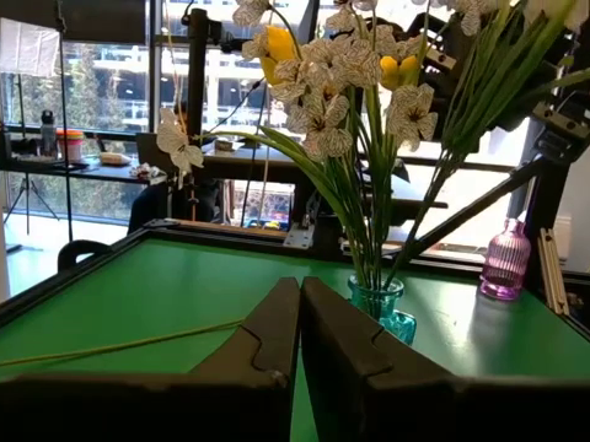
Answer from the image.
distance from the spot at pixel x=310, y=415 to the vase seen at x=382, y=306 is roughly 122 mm
The distance between the lens and the vase seen at x=382, y=306 is 328 mm.
Of the spot at pixel x=81, y=114 and the spot at pixel x=450, y=301, the more remote from the camera is the spot at pixel x=81, y=114.
Between the spot at pixel x=81, y=114 and the spot at pixel x=578, y=281, the distance is 3681 mm.
Between the spot at pixel x=20, y=274 and the spot at pixel x=567, y=370, the one that comes first in depth is the spot at pixel x=567, y=370.
The depth at the spot at pixel x=267, y=329 is 72 mm.
